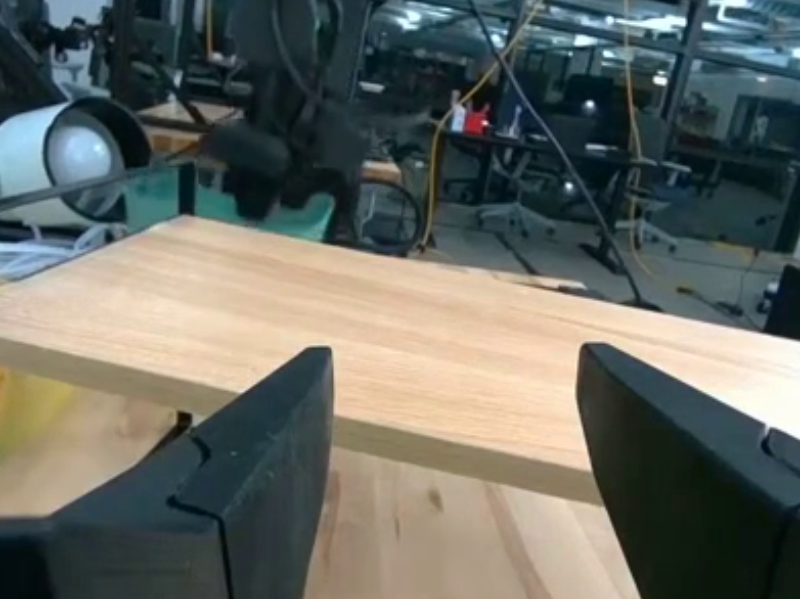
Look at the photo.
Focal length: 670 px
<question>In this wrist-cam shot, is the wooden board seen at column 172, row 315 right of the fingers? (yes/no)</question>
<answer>no</answer>
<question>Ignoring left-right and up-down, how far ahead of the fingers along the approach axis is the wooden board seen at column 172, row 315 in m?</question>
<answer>approximately 0.152 m</answer>
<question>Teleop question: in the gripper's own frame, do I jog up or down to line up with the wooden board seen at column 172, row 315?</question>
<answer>down</answer>
